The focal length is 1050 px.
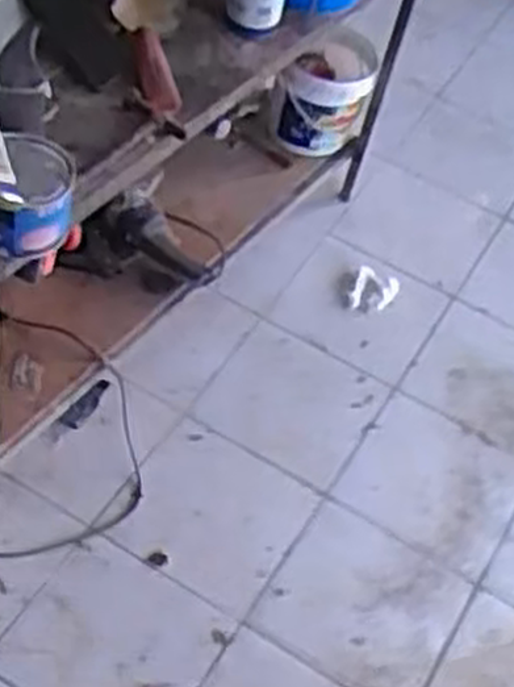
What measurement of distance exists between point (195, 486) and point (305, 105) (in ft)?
2.675

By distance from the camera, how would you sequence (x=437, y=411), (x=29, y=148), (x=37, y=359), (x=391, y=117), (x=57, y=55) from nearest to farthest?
(x=29, y=148), (x=57, y=55), (x=37, y=359), (x=437, y=411), (x=391, y=117)

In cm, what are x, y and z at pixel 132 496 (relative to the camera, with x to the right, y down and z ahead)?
(-21.6, 26.5, 179.5)

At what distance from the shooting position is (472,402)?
2063 mm

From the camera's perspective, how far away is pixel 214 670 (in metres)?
1.606

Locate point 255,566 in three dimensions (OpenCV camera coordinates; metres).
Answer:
(-0.001, 0.372, 1.731)

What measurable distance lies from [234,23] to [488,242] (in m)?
0.950

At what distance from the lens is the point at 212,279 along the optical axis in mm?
2000

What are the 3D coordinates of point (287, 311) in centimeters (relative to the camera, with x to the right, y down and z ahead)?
(5.9, -6.2, 214.2)

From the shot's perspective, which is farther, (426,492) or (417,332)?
(417,332)

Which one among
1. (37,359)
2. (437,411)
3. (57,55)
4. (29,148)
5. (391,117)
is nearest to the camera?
(29,148)

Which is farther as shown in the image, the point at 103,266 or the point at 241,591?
the point at 103,266

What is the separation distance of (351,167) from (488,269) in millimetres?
369

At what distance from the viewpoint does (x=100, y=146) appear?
1.460 m

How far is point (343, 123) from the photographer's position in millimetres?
2188

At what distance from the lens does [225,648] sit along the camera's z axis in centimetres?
163.1

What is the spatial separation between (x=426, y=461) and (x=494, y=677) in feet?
1.355

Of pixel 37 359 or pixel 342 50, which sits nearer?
pixel 37 359

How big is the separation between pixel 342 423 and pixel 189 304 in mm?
364

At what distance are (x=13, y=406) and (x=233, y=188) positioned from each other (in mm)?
717

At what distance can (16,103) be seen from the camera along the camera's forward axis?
1336 mm

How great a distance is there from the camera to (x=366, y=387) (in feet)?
6.717

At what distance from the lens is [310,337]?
6.940 ft
